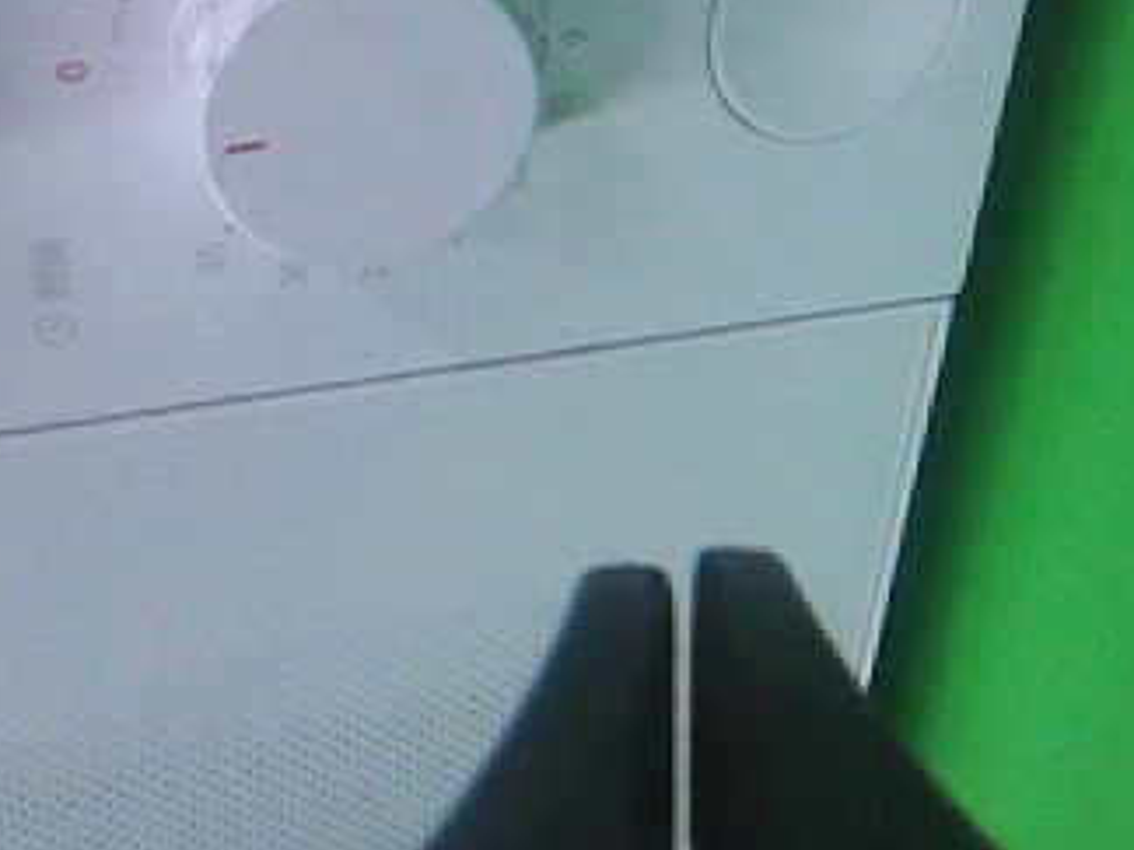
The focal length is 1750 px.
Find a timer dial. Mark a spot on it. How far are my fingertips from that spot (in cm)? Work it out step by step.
Where the fingertips would meet: pixel (647, 683), depth ~ 12.0 cm
Timer dial: pixel (351, 64), depth ~ 17.5 cm
Forward = object depth - fingertip depth = 17.5 - 12.0 = 5.5 cm
Right of the fingertips ~ -3.0 cm
Down from the fingertips ~ -4.8 cm
Total distance = sqrt(forward**2 + right**2 + down**2) = sqrt(5.5**2 + (-3.0)**2 + (-4.8)**2) = 7.9 cm
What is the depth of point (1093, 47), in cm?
22.8
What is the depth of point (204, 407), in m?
0.212
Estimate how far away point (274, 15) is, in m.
0.170
